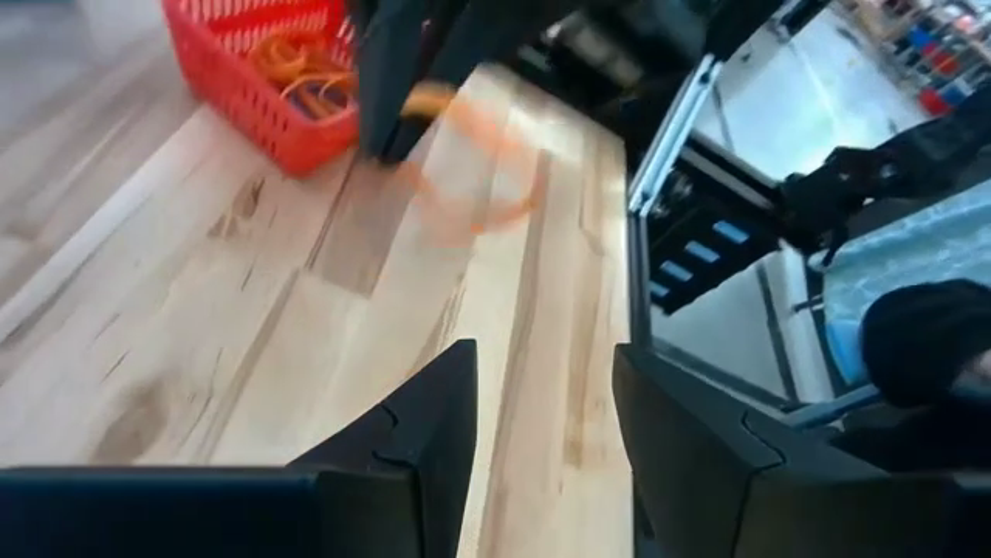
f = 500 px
How far must you still advance to be level with the red basket located at (254, 95)? Reply in plain English.
About 7.2 inches.

what's the side-to-side gap from the fingers to the red basket located at (254, 95)
Reply in plain English.
Should be 5.5 inches left.

In the wrist camera, up or down from the end effector centerline, how far is the red basket located at (254, 95)? Reply in plain English.
Looks like 2.3 inches up.

